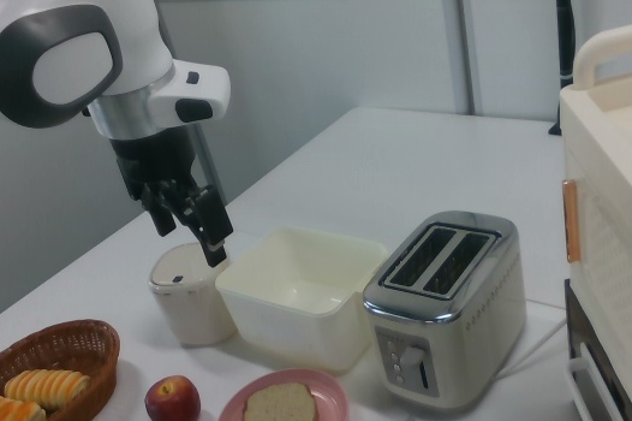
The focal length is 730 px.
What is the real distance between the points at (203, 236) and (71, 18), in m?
0.257
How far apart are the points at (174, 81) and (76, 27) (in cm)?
11.8
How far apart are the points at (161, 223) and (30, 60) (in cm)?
30.9
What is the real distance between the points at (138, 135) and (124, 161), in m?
0.048
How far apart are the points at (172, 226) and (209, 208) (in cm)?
13.9
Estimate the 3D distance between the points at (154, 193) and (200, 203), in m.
0.083
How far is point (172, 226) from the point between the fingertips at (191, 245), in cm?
4.4
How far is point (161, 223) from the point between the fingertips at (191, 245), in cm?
4.7
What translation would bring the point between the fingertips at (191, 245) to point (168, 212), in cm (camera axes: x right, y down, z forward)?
-2.9, -3.8, 1.5
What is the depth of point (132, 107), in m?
0.650
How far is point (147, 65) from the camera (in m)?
0.639
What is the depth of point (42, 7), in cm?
55.5
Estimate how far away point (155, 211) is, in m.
0.815
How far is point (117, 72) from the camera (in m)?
0.608
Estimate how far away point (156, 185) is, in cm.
75.3
